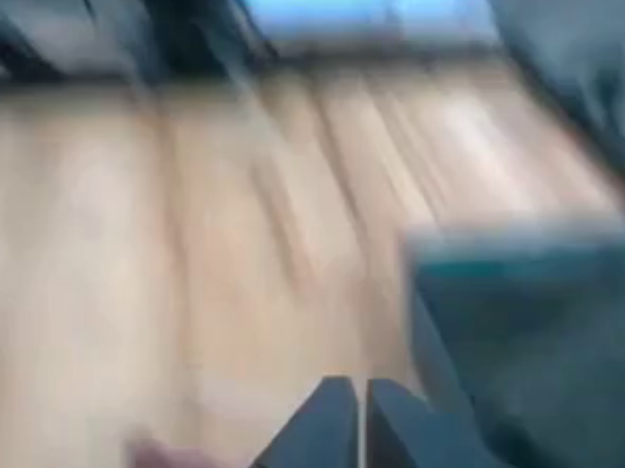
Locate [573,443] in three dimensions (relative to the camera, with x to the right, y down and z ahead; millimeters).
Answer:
(131, 106, 338)

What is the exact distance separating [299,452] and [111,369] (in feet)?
1.238

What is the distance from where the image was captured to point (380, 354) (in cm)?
44.0

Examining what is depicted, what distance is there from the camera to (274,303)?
18.64 inches

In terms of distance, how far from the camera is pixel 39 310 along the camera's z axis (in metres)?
0.463

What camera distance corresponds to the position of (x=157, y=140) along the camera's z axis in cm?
62.7

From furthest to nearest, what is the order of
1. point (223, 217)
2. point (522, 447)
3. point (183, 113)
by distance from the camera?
1. point (183, 113)
2. point (223, 217)
3. point (522, 447)

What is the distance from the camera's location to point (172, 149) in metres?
0.618

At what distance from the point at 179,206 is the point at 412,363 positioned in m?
0.233

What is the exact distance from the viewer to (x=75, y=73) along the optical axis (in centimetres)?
71.3

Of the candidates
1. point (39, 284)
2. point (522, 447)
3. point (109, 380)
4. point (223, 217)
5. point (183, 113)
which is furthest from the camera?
point (183, 113)

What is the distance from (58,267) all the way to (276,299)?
16.3 centimetres

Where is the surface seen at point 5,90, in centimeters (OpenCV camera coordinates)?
(-30.9, -14.4, 69.4)

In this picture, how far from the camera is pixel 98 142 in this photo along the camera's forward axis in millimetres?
624

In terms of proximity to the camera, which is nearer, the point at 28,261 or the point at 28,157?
the point at 28,261

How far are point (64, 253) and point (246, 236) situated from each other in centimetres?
13.6

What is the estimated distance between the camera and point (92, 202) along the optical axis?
1.825 ft

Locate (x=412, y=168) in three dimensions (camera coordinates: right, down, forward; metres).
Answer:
(0.086, -0.056, 0.604)

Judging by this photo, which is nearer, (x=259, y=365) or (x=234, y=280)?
(x=259, y=365)

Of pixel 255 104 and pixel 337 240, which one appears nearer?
pixel 337 240

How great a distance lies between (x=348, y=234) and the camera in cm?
53.3

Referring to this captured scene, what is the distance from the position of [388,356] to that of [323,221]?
0.470 feet

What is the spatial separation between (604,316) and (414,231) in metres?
0.185
